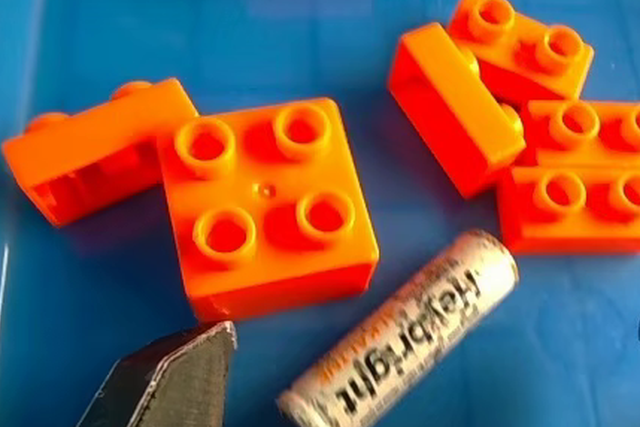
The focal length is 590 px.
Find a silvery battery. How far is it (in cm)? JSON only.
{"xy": [403, 339], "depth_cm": 9.8}
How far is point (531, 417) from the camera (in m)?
0.109
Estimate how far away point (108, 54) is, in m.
0.120
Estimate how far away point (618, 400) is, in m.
0.113
